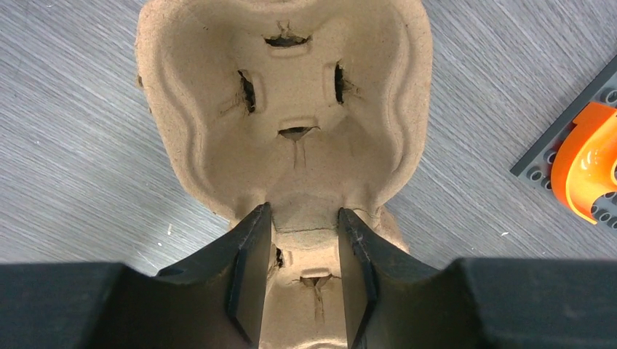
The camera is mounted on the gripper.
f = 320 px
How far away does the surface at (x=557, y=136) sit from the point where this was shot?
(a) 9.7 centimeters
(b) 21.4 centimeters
(b) 21.4 centimeters
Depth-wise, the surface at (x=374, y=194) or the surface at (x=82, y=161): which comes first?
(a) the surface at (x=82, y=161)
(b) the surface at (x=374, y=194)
(b) the surface at (x=374, y=194)
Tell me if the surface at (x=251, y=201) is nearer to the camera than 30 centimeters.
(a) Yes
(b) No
(a) Yes
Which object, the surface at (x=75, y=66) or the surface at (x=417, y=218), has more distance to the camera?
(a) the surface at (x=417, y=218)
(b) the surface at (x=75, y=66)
(a) the surface at (x=417, y=218)
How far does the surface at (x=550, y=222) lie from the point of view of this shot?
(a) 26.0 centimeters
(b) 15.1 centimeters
(a) 26.0 centimeters
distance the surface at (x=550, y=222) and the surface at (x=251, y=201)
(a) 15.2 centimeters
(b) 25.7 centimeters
(b) 25.7 centimeters
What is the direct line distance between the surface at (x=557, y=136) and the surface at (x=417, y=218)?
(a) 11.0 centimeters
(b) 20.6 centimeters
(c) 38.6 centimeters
(a) 11.0 centimeters
